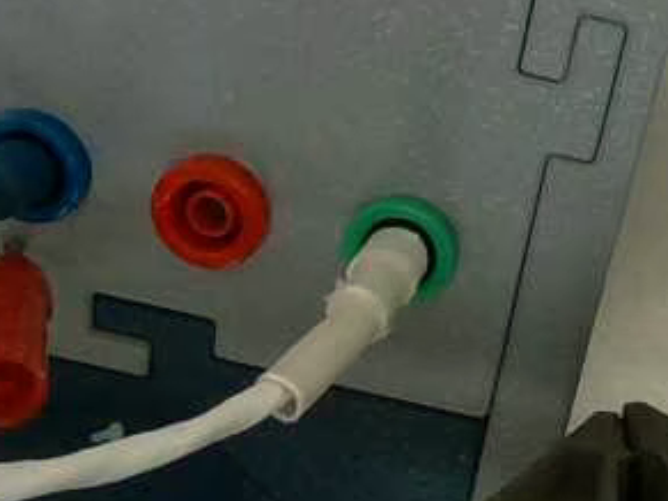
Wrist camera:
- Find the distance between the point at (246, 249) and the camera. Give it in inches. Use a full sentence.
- The point at (246, 249) appears at a camera distance of 4.9 inches.
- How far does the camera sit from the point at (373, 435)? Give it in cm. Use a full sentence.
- The point at (373, 435) lies at roughly 13.4 centimeters from the camera.
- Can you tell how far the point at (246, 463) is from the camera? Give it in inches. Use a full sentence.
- The camera sees the point at (246, 463) at a depth of 5.6 inches.
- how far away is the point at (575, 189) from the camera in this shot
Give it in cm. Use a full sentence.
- Relative to the camera, the point at (575, 189) sits at a depth of 11.3 centimeters.
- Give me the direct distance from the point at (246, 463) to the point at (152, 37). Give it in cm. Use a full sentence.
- A string stretched from the point at (246, 463) to the point at (152, 37) would measure 5.8 centimeters.
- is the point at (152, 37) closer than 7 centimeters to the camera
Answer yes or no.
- No.
